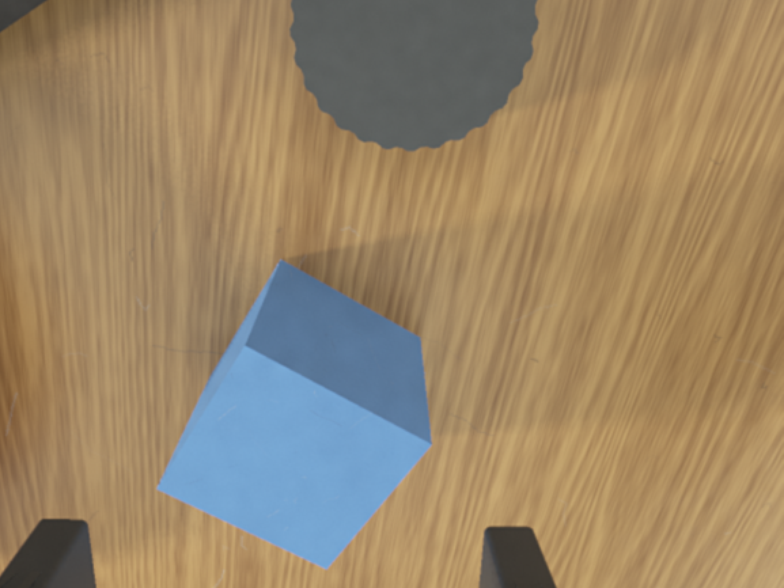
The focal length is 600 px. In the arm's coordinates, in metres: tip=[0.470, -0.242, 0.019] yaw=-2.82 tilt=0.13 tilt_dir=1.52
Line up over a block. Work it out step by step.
Block: pixel (305, 420)
Where the gripper would land: (311, 423)
Offset right in the picture ≈ -0.001 m
Offset up in the picture ≈ 0.000 m
Picture right, in the arm's axes = (cos(yaw), sin(yaw)) = (cos(-2.82), sin(-2.82)) = (-0.949, -0.316)
Picture up, in the arm's axes = (-sin(yaw), cos(yaw)) = (0.316, -0.949)
Move = offset right × picture right + offset up × picture up = -0.001 × (-0.949, -0.316) + 0.000 × (0.316, -0.949) = (0.001, 0.000) m
Target = tip + move = (0.470, -0.242) + (0.001, 0.000) = (0.471, -0.242) m
Distance to move = √(0.001² + 0.000²) = 0.001 m
Lined up before moving (within 0.02 m)? 0.001 < 0.02, so yes
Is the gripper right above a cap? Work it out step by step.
Cap: pixel (413, 35)
Where the gripper would land: (311, 423)
Offset right in the picture ≈ 0.020 m
Offset up in the picture ≈ 0.080 m
Picture right, in the arm's axes = (cos(yaw), sin(yaw)) = (cos(-2.82), sin(-2.82)) = (-0.949, -0.316)
Picture up, in the arm's axes = (-sin(yaw), cos(yaw)) = (0.316, -0.949)
Move = offset right × picture right + offset up × picture up = 0.020 × (-0.949, -0.316) + 0.080 × (0.316, -0.949) = (0.006, -0.082) m
Target = tip + move = (0.470, -0.242) + (0.006, -0.082) = (0.476, -0.324) m
Distance to move = √(0.006² + (-0.082)²) = 0.082 m
Lined up (within 0.02 m)? 0.082 ≥ 0.02, so no
